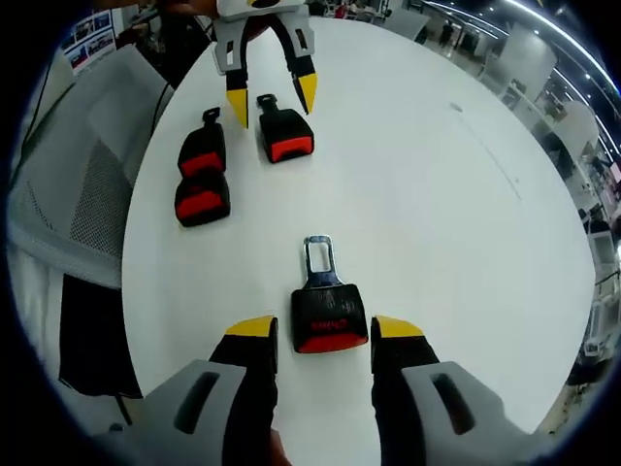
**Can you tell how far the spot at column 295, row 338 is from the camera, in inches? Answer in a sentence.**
The camera is separated from the spot at column 295, row 338 by 4.9in.

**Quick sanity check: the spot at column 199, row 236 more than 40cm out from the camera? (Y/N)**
N

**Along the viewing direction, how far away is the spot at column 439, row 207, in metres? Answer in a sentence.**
The estimated depth of the spot at column 439, row 207 from the camera is 0.207m.

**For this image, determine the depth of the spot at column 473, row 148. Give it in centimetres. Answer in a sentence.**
The z-distance from the camera to the spot at column 473, row 148 is 29.1cm.

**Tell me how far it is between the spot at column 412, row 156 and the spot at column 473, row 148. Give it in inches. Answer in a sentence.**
The distance of the spot at column 412, row 156 from the spot at column 473, row 148 is about 7.8in.

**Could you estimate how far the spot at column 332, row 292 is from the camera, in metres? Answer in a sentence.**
From the viewpoint of this photo, the spot at column 332, row 292 is 0.134m away.

